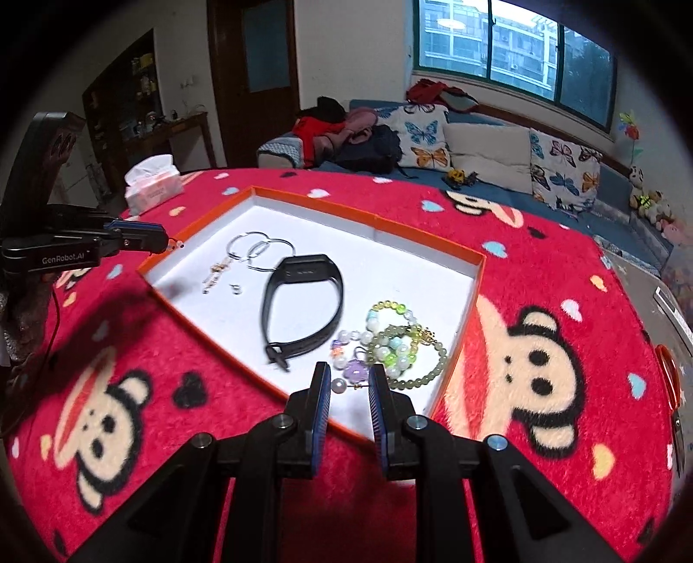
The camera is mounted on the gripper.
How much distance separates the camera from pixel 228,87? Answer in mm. 1694 mm
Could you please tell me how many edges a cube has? Twelve edges
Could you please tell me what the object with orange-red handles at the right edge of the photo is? A pair of scissors
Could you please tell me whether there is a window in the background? Yes, there is a window above the sofa.
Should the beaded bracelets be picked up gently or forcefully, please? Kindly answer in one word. Gently
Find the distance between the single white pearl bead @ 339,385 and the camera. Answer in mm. 173 mm
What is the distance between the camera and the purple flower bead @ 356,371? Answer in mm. 176 mm
